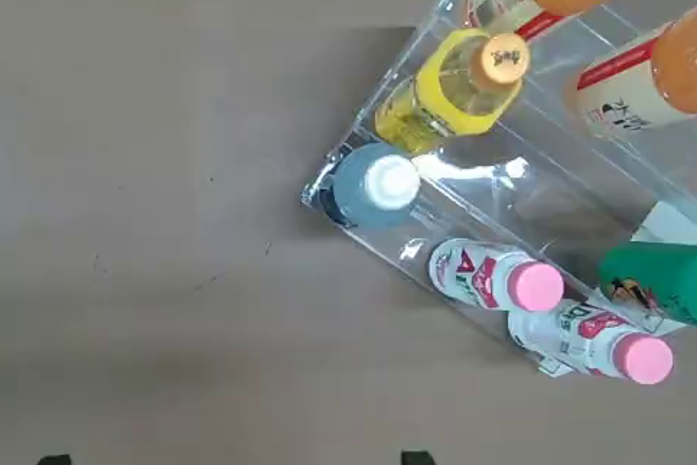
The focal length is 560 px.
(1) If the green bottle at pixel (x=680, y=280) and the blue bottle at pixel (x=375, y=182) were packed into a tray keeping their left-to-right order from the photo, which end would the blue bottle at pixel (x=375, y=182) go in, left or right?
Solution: left
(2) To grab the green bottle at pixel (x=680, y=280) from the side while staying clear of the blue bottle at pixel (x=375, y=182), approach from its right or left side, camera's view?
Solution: right
